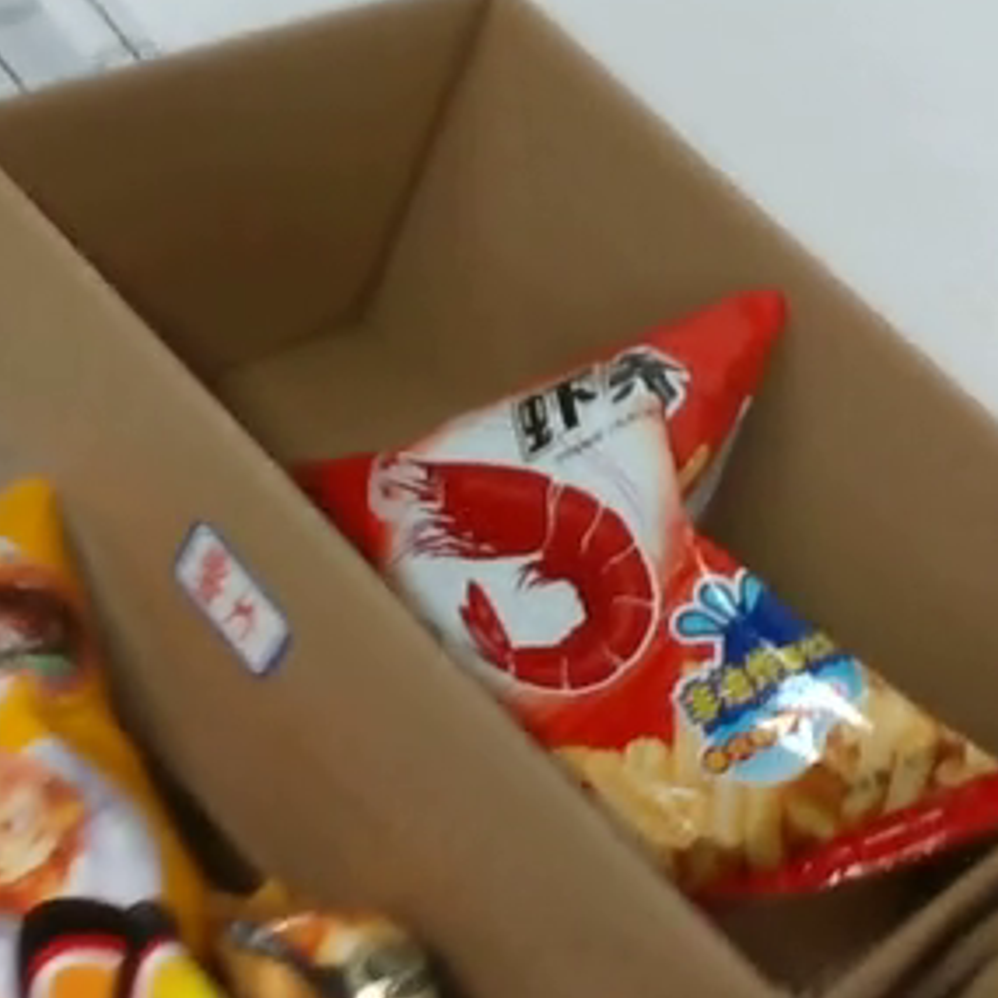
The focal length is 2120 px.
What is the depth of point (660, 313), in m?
0.655
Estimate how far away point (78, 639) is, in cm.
52.4
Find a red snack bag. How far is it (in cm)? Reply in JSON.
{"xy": [761, 758], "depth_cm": 51.9}
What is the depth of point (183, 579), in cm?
52.4
